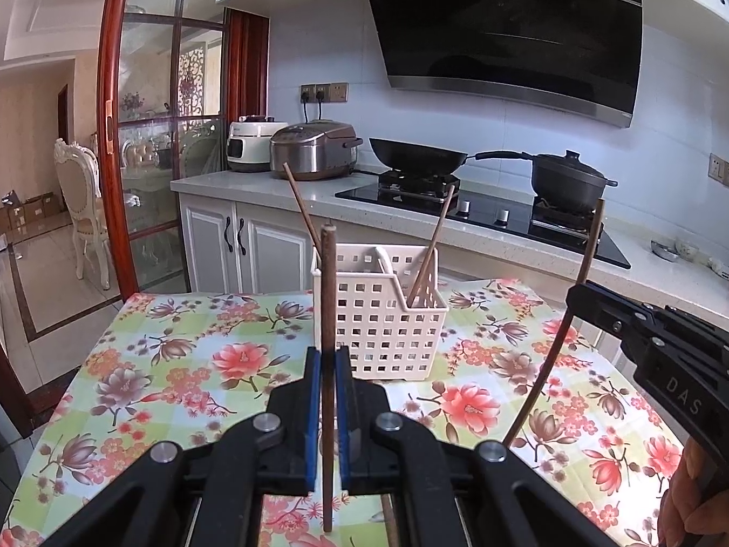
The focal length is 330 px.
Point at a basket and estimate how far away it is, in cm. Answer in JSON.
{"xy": [390, 338], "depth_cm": 35.9}
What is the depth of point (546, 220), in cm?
73.5
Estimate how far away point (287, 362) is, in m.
0.42
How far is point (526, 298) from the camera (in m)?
0.59
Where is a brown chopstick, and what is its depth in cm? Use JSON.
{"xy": [427, 260], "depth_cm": 38.8}
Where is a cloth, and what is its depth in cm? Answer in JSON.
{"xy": [178, 367], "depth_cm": 39.6}
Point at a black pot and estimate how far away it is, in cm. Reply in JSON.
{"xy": [571, 184], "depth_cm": 65.4}
